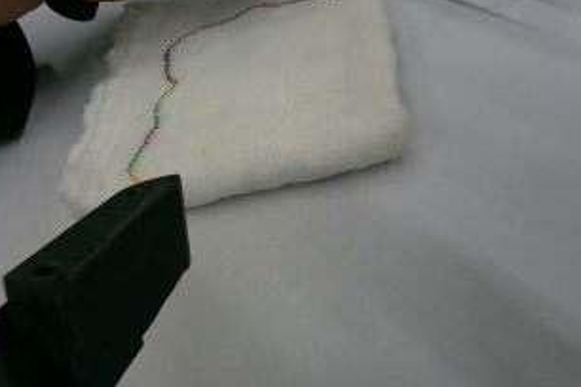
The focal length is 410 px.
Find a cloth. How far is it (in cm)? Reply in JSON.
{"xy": [243, 101], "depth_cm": 17.2}
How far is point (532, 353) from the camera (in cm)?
11.9
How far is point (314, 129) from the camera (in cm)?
15.7
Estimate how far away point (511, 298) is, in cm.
12.9
